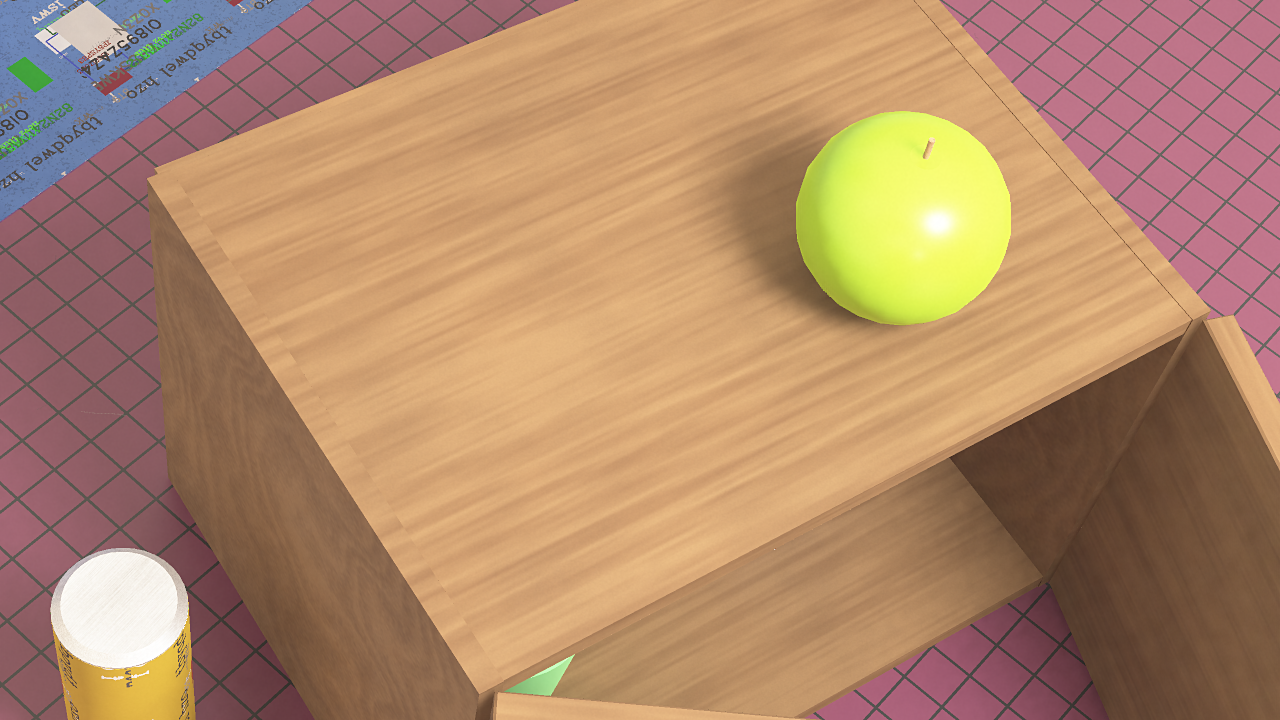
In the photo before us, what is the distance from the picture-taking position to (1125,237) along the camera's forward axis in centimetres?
96.0

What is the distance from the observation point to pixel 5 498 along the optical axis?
1084 millimetres

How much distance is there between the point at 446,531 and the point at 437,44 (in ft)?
1.602

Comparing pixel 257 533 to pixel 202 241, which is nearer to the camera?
pixel 202 241

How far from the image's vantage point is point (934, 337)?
0.920m

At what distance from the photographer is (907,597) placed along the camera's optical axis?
1106mm

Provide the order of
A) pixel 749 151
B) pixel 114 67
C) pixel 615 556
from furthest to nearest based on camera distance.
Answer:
pixel 114 67, pixel 749 151, pixel 615 556

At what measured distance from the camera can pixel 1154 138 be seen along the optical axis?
130.1 centimetres

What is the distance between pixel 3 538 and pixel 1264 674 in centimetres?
56.2

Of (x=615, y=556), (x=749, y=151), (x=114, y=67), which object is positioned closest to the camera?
(x=615, y=556)

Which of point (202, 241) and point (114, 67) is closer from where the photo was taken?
point (202, 241)

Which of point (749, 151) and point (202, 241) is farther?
point (749, 151)

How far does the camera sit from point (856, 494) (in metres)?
0.875

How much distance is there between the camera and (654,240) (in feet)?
3.044

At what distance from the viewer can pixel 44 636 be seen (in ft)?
3.439

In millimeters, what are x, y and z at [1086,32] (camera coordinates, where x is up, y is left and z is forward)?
(188, -256, 1339)

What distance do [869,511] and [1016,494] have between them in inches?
2.80

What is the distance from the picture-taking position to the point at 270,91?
1237 millimetres

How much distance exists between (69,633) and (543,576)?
0.658 ft

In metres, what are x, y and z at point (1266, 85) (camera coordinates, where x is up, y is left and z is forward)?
(0.157, -0.358, 1.334)

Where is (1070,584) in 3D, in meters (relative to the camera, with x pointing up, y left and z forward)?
(-0.106, -0.204, 1.107)

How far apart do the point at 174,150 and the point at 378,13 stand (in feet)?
0.475

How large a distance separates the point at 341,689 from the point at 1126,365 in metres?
0.359
